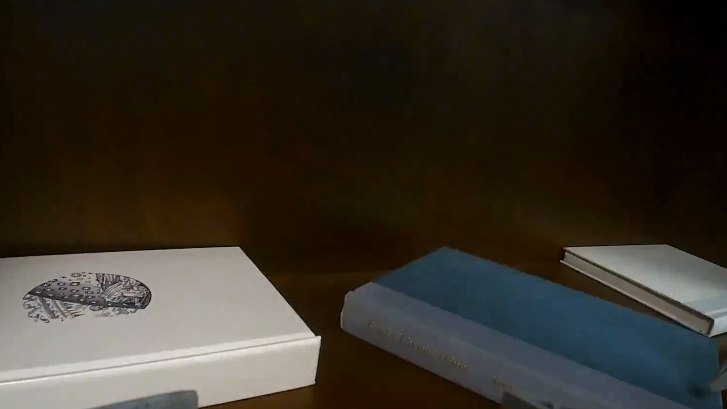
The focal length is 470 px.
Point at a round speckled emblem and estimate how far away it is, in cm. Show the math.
Position in the image: (99, 296)
Edges: (23, 301), (149, 289)
Apparent size = √((149 − 23)² + (301 − 289)²) = 127 px
Real size ≈ 7.4 cm
Distance from the camera = focal length × real size / apparent size = 470 × 7.4 / 127 = 27.4 cm
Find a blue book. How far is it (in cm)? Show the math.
Position in the image: (498, 329)
Edges: (361, 287), (721, 407)
Apparent size = √((721 − 361)² + (407 − 287)²) = 379 px
Real size ≈ 24.1 cm
Distance from the camera = focal length × real size / apparent size = 470 × 24.1 / 379 = 29.9 cm
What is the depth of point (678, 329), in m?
0.34
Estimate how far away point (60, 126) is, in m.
0.31
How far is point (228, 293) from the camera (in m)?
0.31
